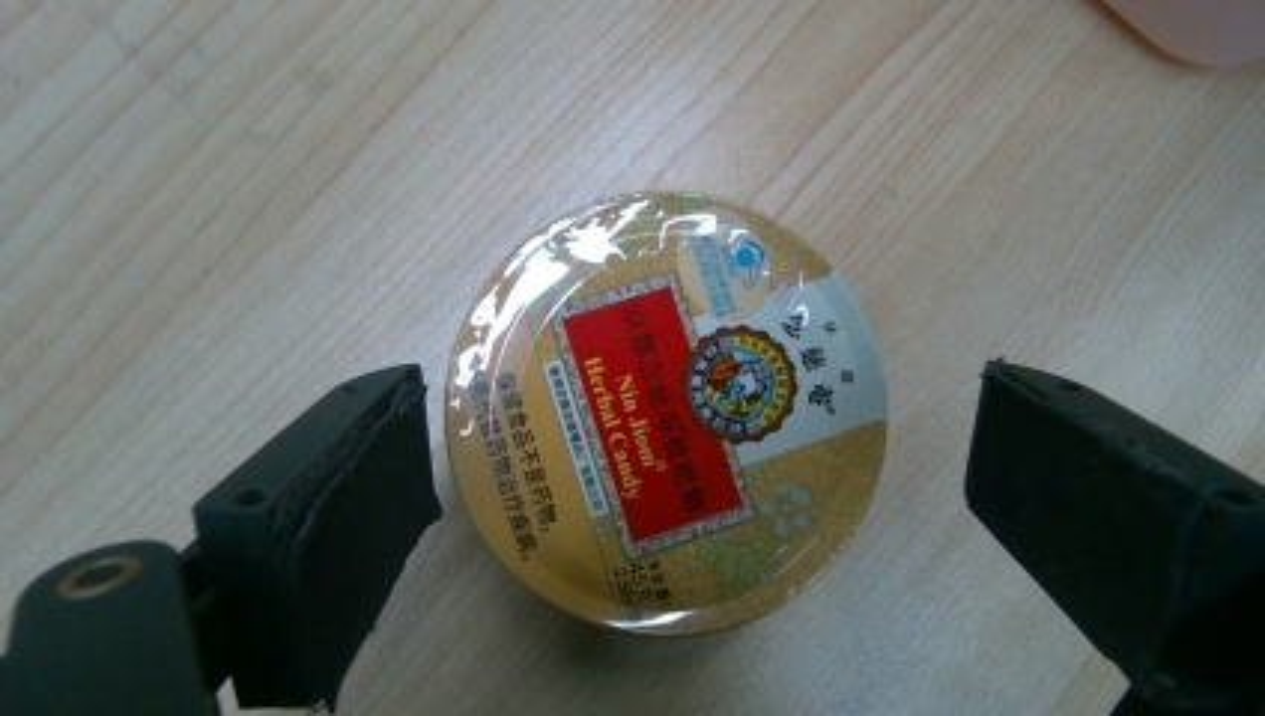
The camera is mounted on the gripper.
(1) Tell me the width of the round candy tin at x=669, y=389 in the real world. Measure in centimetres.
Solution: 6.7 centimetres
